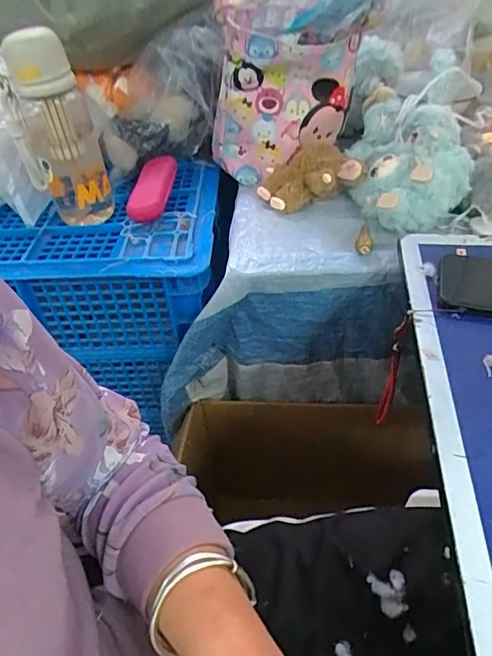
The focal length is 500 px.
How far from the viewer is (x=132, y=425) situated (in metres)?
0.39

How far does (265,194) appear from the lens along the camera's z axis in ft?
2.17

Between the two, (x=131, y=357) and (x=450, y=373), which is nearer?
(x=450, y=373)

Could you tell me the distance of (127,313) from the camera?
25.61 inches

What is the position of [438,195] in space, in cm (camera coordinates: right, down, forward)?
(22.6, -15.6, 59.1)

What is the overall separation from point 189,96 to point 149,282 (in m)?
0.29

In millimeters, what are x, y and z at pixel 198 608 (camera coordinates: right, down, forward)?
(-27, 160, 287)

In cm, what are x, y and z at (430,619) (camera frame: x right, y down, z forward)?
(13.9, 22.1, 37.9)

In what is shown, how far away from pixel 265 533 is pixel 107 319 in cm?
34.4

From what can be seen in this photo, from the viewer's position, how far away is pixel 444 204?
1.971ft

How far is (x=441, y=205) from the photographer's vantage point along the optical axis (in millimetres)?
600

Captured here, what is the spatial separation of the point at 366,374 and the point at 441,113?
348 millimetres

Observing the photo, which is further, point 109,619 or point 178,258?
point 178,258

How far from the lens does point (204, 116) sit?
71.6cm

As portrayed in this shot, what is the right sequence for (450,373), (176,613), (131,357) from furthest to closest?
(131,357), (450,373), (176,613)

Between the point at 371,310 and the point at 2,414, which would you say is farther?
the point at 371,310

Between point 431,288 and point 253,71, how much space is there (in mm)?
334

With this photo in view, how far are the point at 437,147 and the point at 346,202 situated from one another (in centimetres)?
13.0

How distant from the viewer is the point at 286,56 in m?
0.58

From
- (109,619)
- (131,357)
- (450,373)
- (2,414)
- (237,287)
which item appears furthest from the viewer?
(131,357)

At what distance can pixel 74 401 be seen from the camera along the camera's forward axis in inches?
12.48

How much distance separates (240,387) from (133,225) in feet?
0.89

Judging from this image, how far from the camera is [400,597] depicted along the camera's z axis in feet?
1.26
